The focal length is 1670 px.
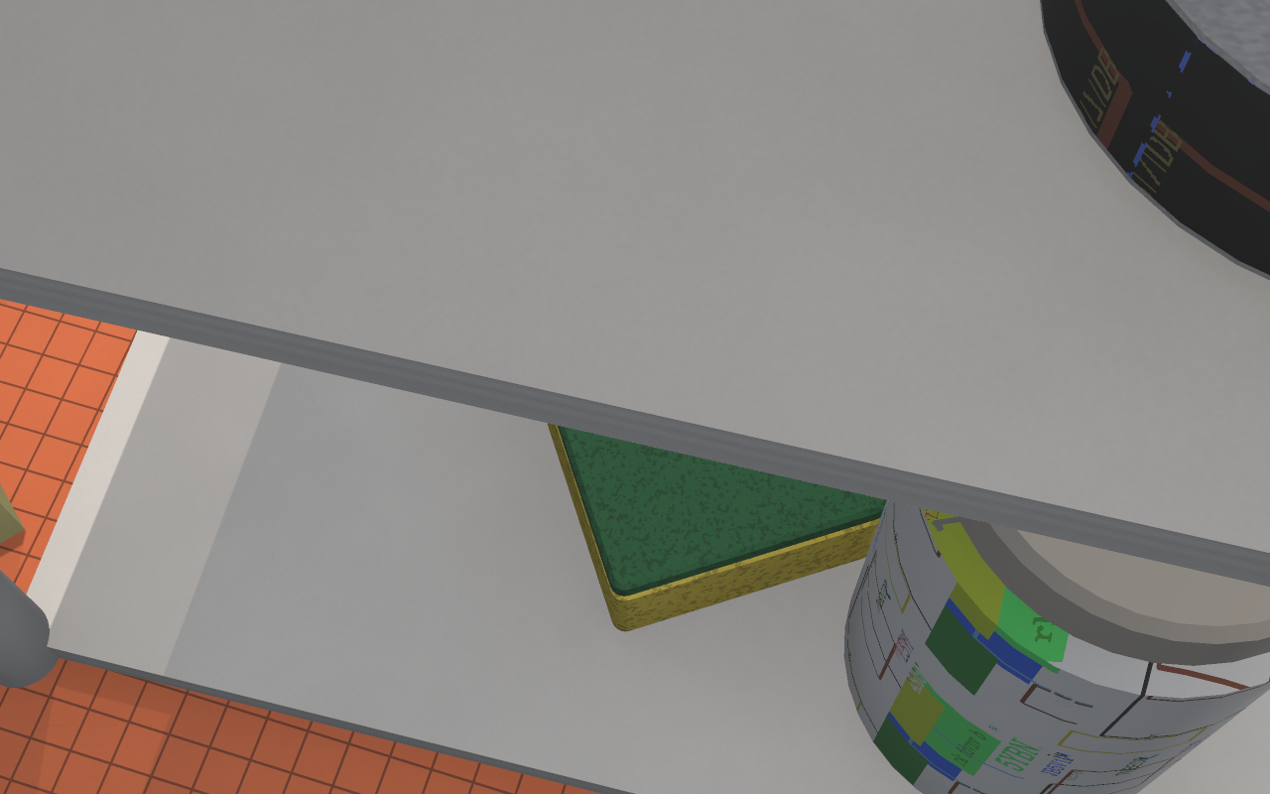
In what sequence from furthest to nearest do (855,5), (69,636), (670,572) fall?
(69,636) → (670,572) → (855,5)

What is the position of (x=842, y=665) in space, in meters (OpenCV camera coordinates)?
(0.046, 0.059, 0.369)

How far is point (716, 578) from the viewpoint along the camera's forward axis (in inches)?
14.03

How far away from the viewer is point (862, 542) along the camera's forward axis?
366 millimetres

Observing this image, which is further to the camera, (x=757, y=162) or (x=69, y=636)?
(x=69, y=636)

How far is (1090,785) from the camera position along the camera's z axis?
0.309 metres

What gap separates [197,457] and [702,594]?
12.3 cm

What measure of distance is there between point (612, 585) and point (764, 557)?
0.111 ft

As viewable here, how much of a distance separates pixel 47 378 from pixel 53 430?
14mm

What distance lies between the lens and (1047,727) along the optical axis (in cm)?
28.0

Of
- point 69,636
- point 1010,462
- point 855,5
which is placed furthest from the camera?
point 69,636

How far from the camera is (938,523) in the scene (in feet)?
0.865

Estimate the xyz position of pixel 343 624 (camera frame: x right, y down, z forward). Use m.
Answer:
(-0.065, 0.051, 0.373)

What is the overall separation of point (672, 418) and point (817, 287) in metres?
0.023

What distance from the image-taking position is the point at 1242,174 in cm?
17.1

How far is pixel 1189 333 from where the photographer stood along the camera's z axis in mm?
183

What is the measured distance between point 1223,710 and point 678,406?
0.438 feet

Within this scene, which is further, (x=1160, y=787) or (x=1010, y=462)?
(x=1160, y=787)

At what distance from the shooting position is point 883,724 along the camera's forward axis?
0.341 metres

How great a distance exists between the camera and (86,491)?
38.7 cm

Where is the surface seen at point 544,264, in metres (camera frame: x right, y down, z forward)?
(-0.010, -0.015, 0.187)

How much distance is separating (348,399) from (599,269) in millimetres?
220
